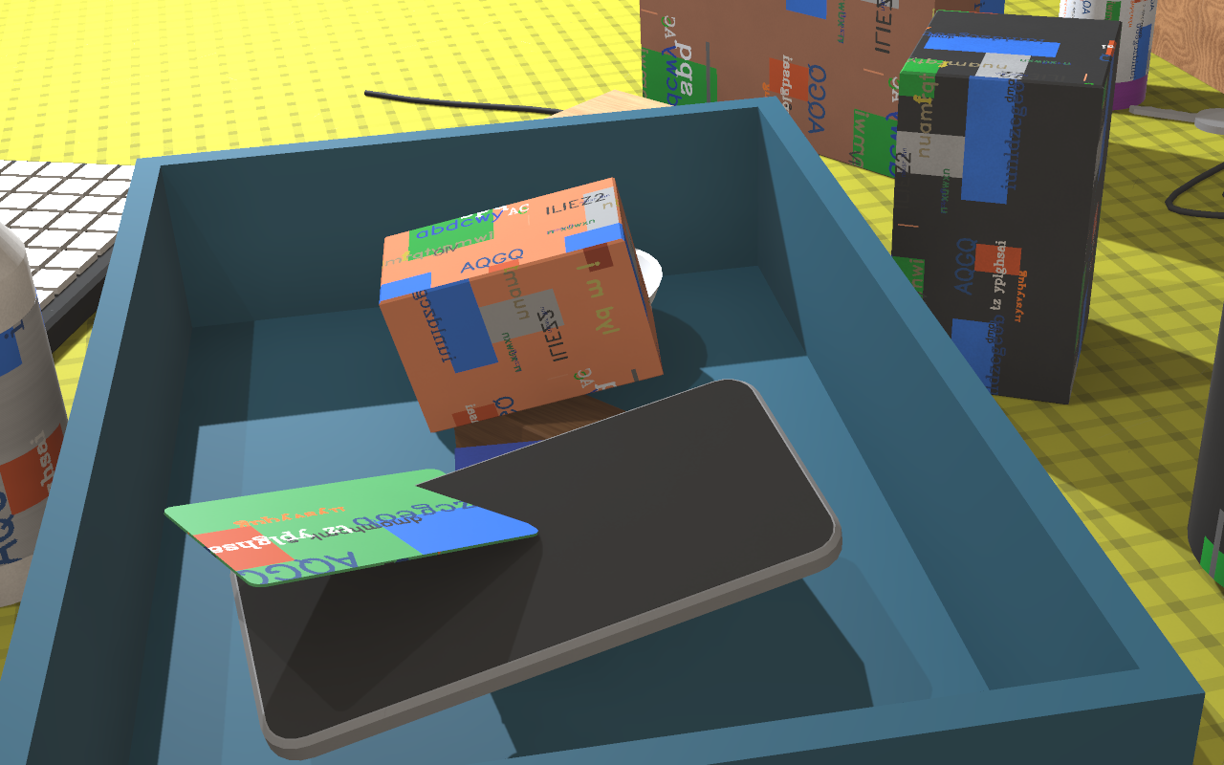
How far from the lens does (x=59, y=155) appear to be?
0.859m

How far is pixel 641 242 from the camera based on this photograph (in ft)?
2.252

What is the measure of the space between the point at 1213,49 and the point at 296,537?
1104mm

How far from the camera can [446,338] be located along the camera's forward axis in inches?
20.53

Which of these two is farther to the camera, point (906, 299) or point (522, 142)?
point (522, 142)

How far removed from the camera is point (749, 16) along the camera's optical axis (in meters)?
0.811

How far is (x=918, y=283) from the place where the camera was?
0.591 metres

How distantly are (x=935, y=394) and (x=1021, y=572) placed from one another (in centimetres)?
7.2

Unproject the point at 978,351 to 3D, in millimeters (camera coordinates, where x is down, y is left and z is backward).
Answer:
(-11, -134, -596)

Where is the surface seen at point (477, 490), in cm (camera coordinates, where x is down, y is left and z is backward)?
(3.0, 3.8, -46.1)

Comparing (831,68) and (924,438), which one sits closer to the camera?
(924,438)

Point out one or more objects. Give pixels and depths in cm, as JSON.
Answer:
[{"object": "box", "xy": [1006, 187], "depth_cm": 56.2}, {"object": "card", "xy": [339, 527], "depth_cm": 43.0}]

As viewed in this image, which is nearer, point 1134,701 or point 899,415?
point 1134,701

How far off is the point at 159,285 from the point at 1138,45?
51.4 centimetres

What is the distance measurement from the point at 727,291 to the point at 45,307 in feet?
0.926

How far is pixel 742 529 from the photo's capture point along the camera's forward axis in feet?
1.423

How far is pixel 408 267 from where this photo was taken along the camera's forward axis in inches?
20.68

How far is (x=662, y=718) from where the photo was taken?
0.454 metres
